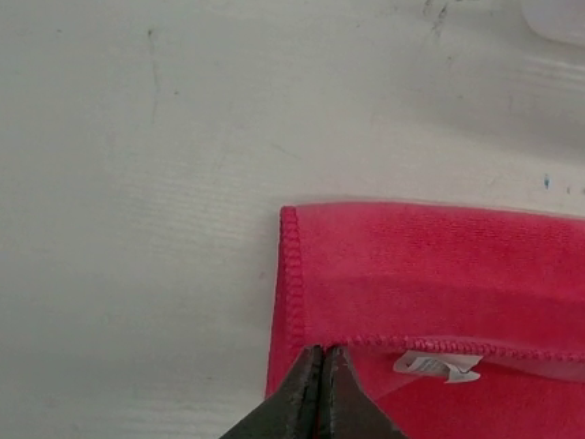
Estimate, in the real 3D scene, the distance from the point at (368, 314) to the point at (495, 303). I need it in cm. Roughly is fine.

About 5 cm apart.

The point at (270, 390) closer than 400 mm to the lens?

Yes.

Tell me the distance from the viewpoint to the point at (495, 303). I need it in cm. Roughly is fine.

21 cm.

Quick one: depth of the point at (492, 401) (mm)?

Roughly 213 mm.

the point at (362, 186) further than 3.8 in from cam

Yes.

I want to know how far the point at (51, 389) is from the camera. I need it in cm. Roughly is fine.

Roughly 22 cm.

